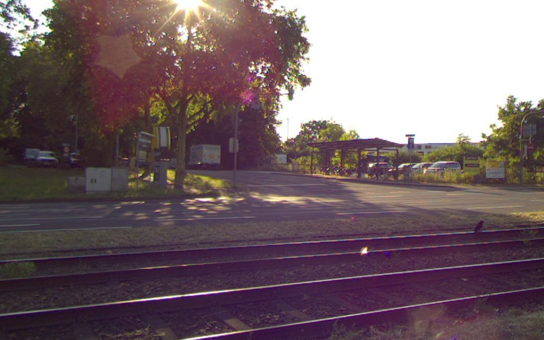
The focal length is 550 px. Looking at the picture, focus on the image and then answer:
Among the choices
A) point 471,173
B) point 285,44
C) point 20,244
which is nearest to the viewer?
point 20,244

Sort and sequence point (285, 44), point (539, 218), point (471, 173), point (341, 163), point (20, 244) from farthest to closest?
point (341, 163) → point (471, 173) → point (285, 44) → point (539, 218) → point (20, 244)

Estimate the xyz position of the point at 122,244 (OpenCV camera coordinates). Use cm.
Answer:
(-257, 124, 985)

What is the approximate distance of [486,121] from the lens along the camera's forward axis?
47890mm

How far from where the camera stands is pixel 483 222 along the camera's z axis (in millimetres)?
13584

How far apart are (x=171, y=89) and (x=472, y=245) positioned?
31485 mm

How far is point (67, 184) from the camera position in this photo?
27126 mm

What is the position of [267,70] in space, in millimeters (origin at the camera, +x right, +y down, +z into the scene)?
(-279, -6969, 40239)

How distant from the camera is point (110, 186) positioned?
27969mm

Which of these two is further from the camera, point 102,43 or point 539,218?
point 102,43

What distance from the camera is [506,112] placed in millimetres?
45734

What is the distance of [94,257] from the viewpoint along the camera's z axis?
29.4ft

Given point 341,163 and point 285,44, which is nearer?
point 285,44

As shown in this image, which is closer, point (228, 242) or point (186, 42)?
point (228, 242)

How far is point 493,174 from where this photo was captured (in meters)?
43.8

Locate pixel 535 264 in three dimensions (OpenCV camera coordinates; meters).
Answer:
(4.18, 1.45, 8.52)

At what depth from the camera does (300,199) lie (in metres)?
24.0

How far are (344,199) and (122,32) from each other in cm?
1572

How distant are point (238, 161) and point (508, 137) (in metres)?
41.1

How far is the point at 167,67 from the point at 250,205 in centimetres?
2636

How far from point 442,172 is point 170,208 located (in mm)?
30672

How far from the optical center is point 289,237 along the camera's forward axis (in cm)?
1114

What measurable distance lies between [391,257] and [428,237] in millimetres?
3234
